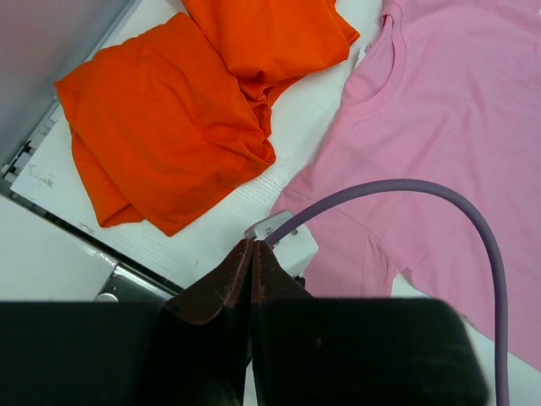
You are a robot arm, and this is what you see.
Operator: Need depth of the surface at [357, 36] from the camera. (Unit: mm)
Robot: 424
Operator: Range to the surface at [19, 275], in mm?
Robot: 375
Operator: What is the depth value of the surface at [340, 290], in mm?
Robot: 440
Operator: Looking at this photo, what's the depth of the surface at [115, 173], in mm?
Robot: 363
Operator: distance from camera to the surface at [457, 123], in mm?
Robot: 465
Operator: How far into the scene is the surface at [121, 102], counting from the camera, in mm?
Robot: 350
Operator: Is it more than 180 mm from the camera to the surface at [156, 189]?
Robot: Yes
